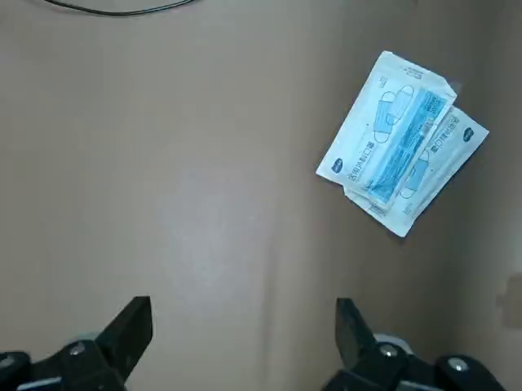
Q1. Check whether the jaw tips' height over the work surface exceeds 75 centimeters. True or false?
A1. false

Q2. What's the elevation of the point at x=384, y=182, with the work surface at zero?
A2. It's 2.5 centimeters up.

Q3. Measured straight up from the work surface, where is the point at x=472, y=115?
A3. It's 0.0 centimeters up.

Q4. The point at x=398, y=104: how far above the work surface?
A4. Its height is 1.9 centimeters.

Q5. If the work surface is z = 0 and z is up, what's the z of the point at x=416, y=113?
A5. It's 2.3 centimeters up.

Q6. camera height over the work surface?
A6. The camera is at 59.1 centimeters.

